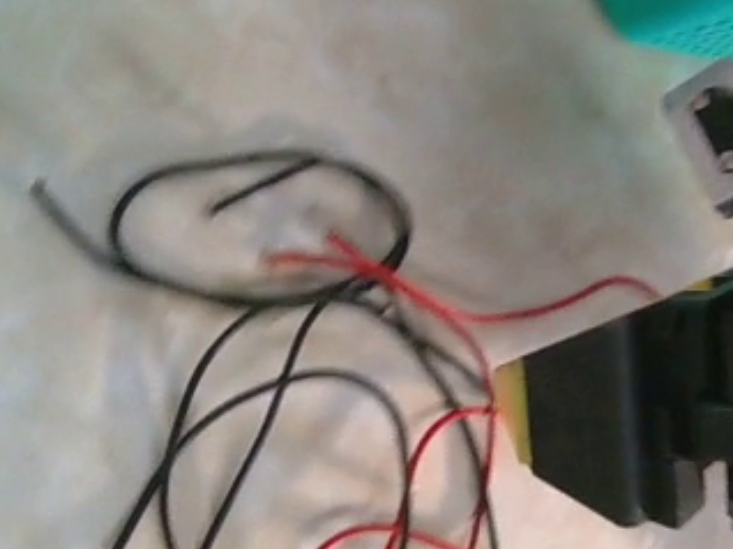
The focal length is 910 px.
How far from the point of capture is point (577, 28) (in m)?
0.475

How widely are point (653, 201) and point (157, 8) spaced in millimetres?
267

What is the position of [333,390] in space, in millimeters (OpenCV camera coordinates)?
(-12, 43, 341)

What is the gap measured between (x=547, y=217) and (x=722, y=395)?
8.14 inches

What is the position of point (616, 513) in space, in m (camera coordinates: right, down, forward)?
(0.069, 0.066, 0.243)

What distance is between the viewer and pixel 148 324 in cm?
31.3

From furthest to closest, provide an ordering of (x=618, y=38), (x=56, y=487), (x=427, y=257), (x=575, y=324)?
(x=618, y=38) > (x=575, y=324) > (x=427, y=257) > (x=56, y=487)

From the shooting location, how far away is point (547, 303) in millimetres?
411

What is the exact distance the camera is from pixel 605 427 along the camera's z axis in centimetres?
24.2

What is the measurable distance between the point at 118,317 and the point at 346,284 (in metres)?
0.087

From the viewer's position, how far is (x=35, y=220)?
0.304 meters

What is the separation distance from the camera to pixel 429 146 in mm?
399

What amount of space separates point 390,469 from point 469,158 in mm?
147

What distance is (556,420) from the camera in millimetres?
254

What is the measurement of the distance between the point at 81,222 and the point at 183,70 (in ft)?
0.239

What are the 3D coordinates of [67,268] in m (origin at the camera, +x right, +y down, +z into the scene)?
(-0.095, -0.002, 0.304)

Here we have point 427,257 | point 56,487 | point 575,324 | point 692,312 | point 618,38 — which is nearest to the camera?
point 692,312

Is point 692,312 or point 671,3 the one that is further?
point 671,3

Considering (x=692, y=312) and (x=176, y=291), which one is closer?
(x=692, y=312)

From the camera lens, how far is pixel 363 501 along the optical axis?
1.099 feet

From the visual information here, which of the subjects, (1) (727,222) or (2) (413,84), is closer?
(2) (413,84)

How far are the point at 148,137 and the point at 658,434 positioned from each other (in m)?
0.203

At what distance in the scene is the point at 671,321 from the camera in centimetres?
23.1
